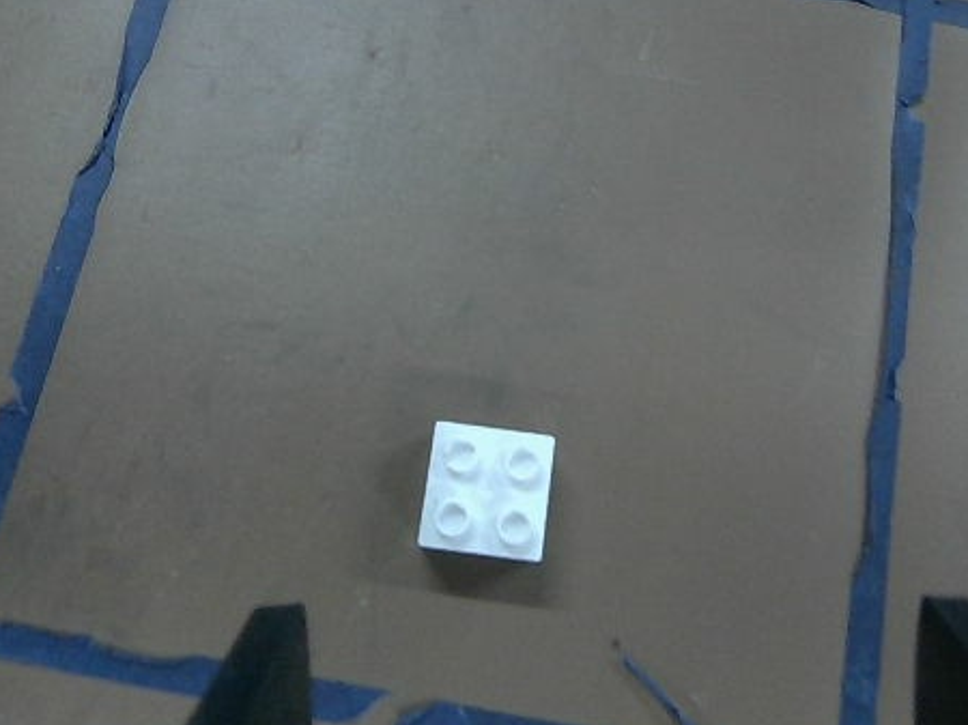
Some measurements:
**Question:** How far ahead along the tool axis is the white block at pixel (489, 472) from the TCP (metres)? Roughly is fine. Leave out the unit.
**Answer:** 0.10

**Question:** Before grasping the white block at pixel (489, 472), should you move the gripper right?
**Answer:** no

